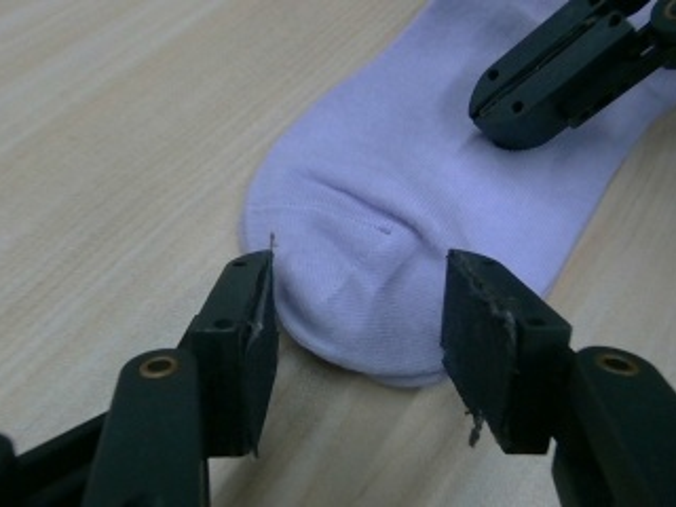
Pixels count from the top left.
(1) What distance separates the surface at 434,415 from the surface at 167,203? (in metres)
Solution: About 0.088 metres.
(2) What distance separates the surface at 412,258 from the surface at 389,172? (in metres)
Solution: About 0.027 metres.
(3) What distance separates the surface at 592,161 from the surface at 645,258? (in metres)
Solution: About 0.034 metres.
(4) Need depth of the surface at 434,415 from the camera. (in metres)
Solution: About 0.107 metres.
